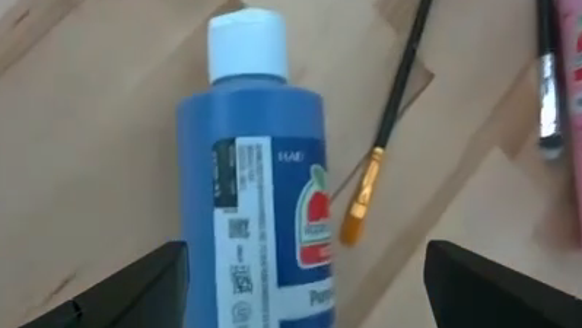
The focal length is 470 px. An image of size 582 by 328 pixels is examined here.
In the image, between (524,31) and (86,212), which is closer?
(86,212)

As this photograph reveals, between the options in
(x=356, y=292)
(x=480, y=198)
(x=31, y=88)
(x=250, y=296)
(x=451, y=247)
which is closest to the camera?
(x=451, y=247)

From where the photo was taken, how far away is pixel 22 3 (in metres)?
0.160

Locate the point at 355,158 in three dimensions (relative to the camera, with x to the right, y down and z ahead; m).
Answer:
(0.026, -0.002, 0.199)

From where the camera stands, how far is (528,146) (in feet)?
0.762

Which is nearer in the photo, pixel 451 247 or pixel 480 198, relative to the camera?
pixel 451 247

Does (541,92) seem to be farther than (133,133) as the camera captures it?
Yes

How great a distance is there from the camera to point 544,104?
235 millimetres

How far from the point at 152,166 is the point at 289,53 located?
0.235 ft

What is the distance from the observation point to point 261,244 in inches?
5.20

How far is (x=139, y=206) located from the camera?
0.167m

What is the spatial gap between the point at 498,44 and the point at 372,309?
5.47 inches

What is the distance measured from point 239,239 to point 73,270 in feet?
0.220

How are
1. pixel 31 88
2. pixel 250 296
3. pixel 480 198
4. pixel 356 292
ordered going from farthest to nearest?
1. pixel 480 198
2. pixel 356 292
3. pixel 31 88
4. pixel 250 296

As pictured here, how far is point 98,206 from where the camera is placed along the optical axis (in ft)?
0.533

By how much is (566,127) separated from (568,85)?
23 millimetres

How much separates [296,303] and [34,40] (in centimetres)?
12.6

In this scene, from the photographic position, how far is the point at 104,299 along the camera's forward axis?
0.237 feet

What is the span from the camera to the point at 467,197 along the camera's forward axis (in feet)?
0.712

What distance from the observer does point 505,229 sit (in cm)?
22.3

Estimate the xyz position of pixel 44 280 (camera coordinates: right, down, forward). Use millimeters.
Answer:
(-84, 40, 154)

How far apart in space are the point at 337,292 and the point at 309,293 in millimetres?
58

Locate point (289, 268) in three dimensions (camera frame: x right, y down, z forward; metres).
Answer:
(-0.001, 0.030, 0.133)
